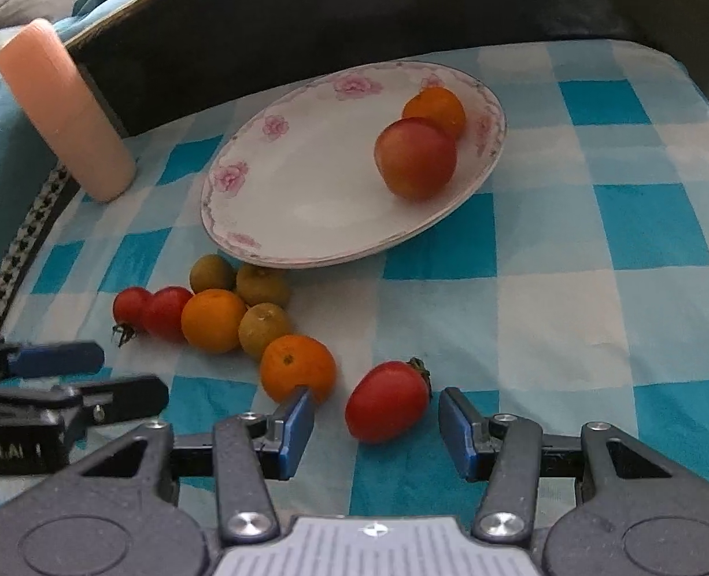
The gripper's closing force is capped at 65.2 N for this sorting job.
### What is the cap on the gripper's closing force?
The closing force is capped at 65.2 N.

### Check whether the red tomato at (387, 401) lies at a greater depth than the plate at (315, 219). (yes/no)
No.

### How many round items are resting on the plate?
There are two round items on the plate.

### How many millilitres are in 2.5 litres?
There are 2500 millilitres in 2.5 litres.

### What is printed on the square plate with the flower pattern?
The plate with the flower pattern is oval, not square, and it has pink flowers around its rim.

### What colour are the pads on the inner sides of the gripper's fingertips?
The fingertip pads are blue.

### Which one is deeper in the image, pixel (184, 239) or pixel (251, 529)?
I think pixel (184, 239).

